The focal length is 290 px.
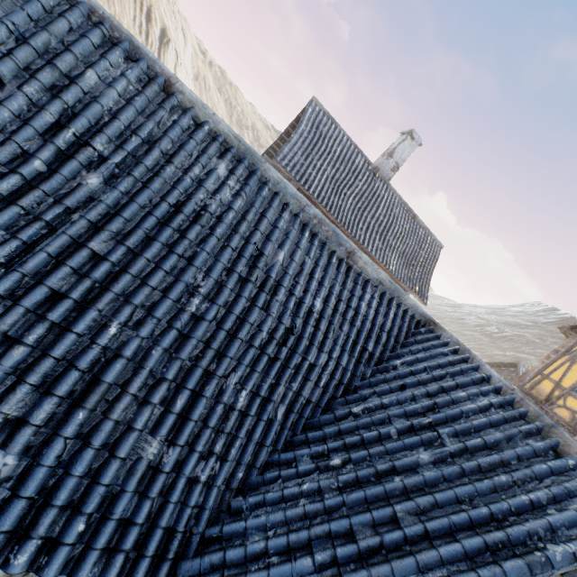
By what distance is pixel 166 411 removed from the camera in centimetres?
267

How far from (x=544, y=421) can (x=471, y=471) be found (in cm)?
105

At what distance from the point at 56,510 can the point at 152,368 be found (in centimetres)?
113

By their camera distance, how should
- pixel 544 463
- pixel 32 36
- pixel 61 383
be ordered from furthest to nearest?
pixel 544 463 > pixel 32 36 > pixel 61 383

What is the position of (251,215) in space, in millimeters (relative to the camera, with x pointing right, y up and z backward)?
(-431, 846, -3322)

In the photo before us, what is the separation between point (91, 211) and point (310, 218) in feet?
7.89

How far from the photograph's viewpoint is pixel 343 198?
40.1 feet

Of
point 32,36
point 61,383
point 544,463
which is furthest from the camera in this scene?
point 544,463

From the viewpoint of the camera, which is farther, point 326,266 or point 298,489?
point 326,266

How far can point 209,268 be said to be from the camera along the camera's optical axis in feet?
10.0

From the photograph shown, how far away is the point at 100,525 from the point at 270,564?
1.40 m

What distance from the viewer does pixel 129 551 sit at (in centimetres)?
227

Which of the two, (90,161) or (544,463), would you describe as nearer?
(90,161)

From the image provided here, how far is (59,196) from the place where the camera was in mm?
2469

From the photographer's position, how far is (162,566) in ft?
7.77

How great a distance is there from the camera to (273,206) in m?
3.51

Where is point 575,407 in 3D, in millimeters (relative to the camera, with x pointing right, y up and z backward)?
(10233, -4257, -10281)

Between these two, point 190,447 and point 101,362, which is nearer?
point 101,362

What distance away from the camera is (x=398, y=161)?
45.2 ft

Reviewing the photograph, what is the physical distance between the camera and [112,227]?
2.61m

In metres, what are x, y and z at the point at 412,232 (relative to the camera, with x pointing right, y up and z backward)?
(6.29, 2.86, -14.65)

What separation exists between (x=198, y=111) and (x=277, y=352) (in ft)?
9.18

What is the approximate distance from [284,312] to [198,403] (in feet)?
4.37
